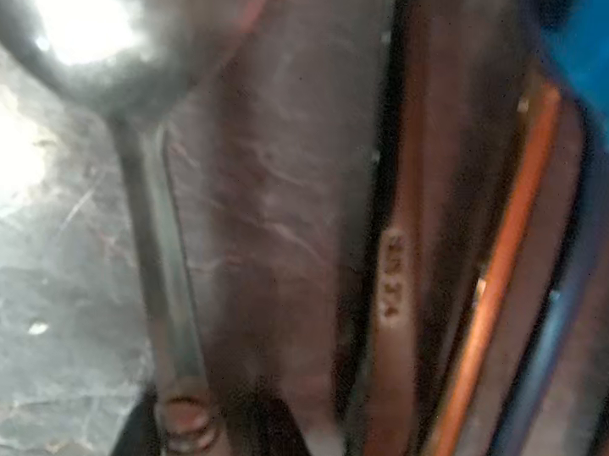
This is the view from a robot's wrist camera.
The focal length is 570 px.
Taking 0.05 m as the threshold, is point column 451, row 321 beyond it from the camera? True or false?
True.
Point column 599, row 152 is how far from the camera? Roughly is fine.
Roughly 0.08 m.
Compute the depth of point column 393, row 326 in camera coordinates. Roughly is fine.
Roughly 0.09 m.
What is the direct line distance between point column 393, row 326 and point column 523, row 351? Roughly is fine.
Roughly 0.02 m.
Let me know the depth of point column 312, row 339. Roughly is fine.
Roughly 0.10 m.
